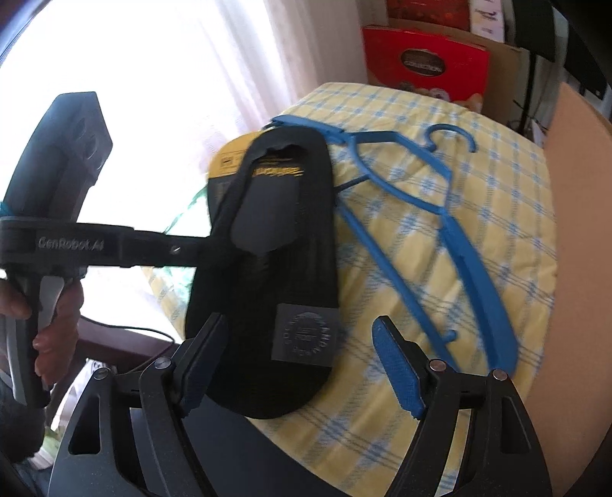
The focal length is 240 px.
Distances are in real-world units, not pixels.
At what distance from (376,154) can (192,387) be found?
0.225 m

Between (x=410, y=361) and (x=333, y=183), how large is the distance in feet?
0.414

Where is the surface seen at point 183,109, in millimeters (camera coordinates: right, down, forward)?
(-213, -266, 337)

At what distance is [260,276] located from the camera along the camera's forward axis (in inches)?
5.56

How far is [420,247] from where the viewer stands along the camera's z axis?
148mm

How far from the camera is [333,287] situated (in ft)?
0.435

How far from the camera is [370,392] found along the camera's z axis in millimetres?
113

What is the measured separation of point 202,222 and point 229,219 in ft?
0.220

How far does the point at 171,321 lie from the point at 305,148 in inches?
7.04

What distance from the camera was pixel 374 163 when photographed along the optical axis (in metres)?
0.197

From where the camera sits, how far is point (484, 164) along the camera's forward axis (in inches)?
6.68

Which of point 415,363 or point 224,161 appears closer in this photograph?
point 415,363

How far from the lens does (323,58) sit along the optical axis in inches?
12.63

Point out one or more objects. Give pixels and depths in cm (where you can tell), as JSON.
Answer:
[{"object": "red box", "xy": [425, 61]}, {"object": "sock pack", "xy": [275, 237], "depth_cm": 15.0}, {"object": "tall cardboard wall", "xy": [578, 214]}]

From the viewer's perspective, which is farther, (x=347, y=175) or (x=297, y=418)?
(x=347, y=175)

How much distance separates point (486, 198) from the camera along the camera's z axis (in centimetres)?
15.3

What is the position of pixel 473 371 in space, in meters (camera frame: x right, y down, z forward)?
(0.106, 0.071, 0.101)
